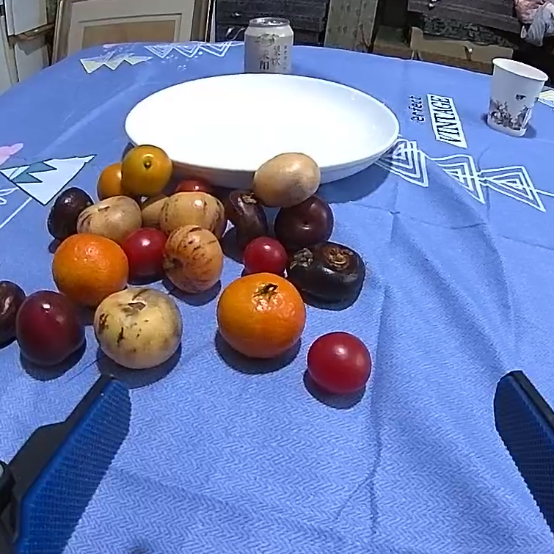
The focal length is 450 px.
Query: If the image were mirrored left-to-right, which side would the paper cup near column 516, row 85 be on relative to the drink can near column 268, row 35, left or right?
a) right b) left
Result: b) left
Query: If an object at the centre and the paper cup near column 516, row 85 were listed from right to left, would the paper cup near column 516, row 85 be listed after or before the centre object?
a) before b) after
Result: a) before
